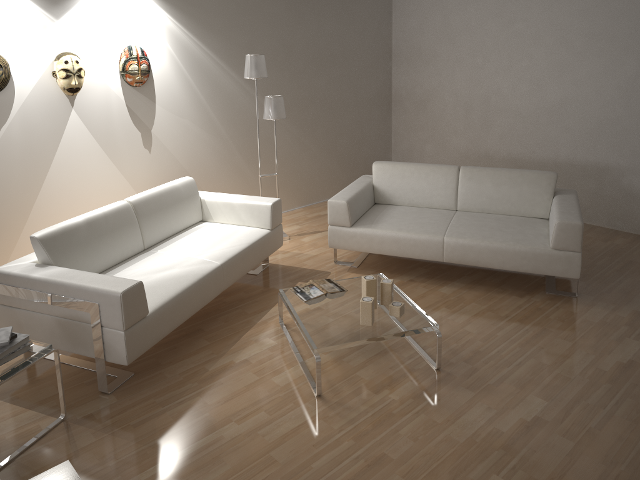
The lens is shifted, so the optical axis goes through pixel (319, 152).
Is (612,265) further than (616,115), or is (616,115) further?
(616,115)

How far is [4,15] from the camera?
3809 millimetres

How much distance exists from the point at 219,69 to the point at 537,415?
3733 mm

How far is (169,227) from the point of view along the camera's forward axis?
3928 mm

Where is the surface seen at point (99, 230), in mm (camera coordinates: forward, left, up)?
(3351, 1353, -477)

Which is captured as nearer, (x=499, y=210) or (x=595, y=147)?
(x=499, y=210)

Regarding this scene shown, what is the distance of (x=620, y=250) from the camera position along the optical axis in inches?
179

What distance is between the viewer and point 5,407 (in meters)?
2.70

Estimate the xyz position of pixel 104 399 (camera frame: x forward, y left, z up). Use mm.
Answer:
(2751, 1082, -1243)

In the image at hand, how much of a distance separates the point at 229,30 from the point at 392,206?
220cm

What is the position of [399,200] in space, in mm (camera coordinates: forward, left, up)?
(4580, -662, -406)

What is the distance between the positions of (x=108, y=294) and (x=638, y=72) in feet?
14.9

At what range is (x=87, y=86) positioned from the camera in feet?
14.0

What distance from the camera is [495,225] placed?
4.01m

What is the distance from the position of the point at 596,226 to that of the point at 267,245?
126 inches

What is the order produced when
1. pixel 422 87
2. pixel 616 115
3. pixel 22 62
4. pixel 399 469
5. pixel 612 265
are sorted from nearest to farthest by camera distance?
pixel 399 469 → pixel 22 62 → pixel 612 265 → pixel 616 115 → pixel 422 87

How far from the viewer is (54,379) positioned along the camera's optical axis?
2.93 meters

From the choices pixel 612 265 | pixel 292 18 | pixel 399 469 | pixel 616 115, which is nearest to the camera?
pixel 399 469

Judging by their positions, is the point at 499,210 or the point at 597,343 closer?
the point at 597,343

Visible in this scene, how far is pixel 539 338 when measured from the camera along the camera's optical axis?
323 cm

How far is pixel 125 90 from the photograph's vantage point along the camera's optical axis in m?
4.47

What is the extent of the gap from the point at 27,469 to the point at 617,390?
9.03 ft

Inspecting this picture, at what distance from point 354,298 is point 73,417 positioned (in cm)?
157
